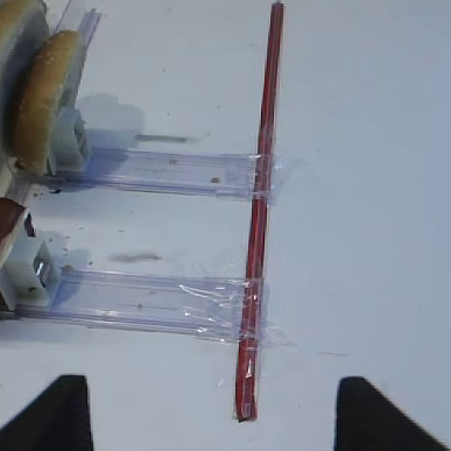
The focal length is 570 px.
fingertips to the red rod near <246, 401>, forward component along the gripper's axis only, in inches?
About 6.1 in along the axis.

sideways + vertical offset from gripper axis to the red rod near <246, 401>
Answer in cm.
The gripper should go 1.8 cm right and 10.5 cm down.

